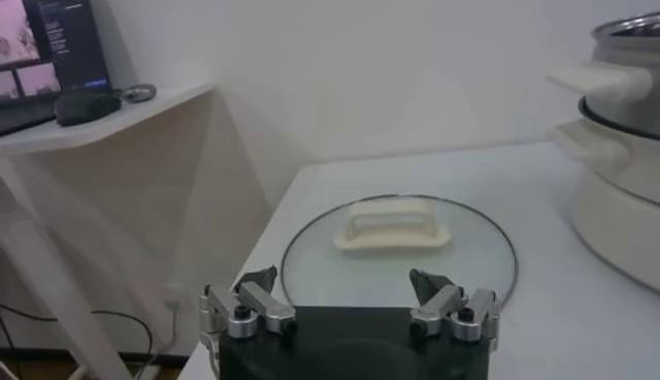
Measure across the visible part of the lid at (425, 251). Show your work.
Real size ≈ 28.6 cm
Edge pixels: (287, 251), (514, 251)
Size in the image = 514 − 287 = 227 px
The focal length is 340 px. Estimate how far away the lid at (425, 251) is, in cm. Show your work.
Depth = focal length × real size ÷ size in the image = 340 × 28.6 ÷ 227 = 42.8 cm
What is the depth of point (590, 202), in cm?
35.7
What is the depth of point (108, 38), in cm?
71.9
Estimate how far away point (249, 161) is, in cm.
79.5
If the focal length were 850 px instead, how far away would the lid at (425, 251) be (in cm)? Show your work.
Depth = focal length × real size ÷ size in the image = 850 × 28.6 ÷ 227 = 107.1 cm
